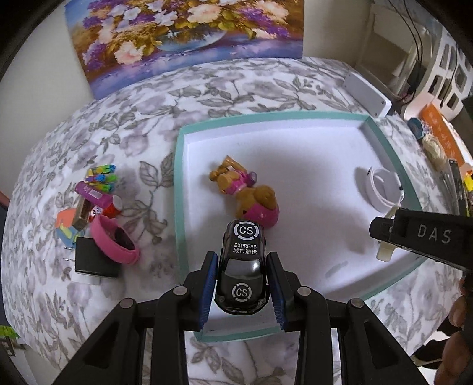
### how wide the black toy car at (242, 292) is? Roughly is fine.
3cm, roughly.

